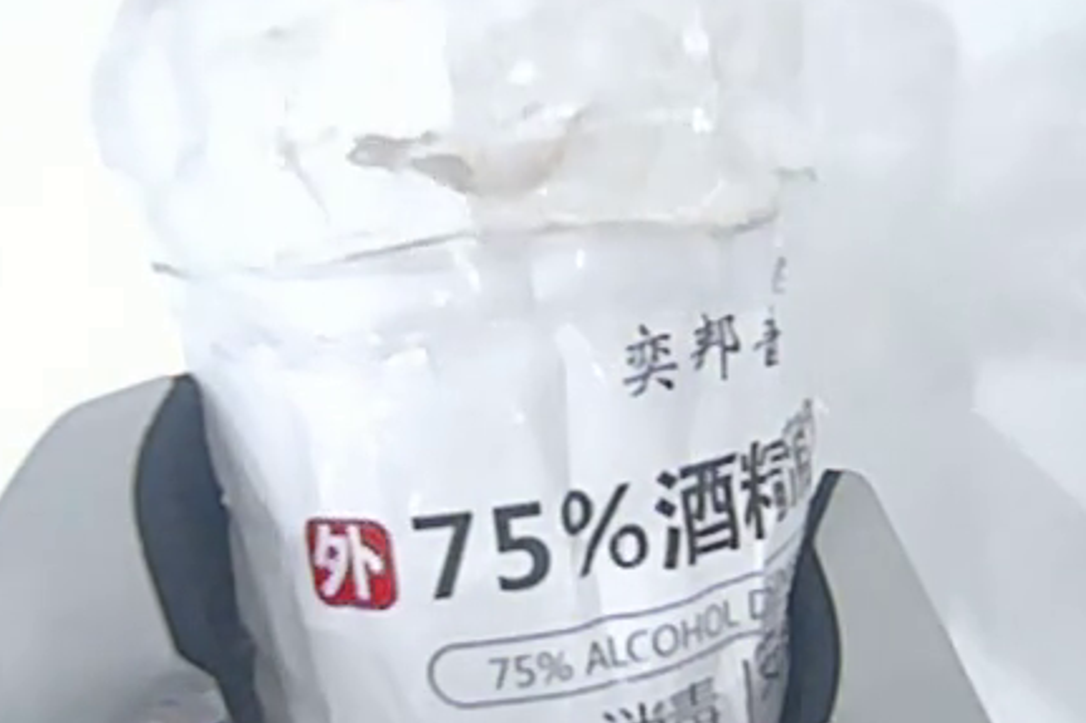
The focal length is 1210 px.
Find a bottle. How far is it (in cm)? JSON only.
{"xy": [449, 86], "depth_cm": 8.8}
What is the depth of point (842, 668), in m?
0.106
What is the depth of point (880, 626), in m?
0.111
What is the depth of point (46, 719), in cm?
9.5
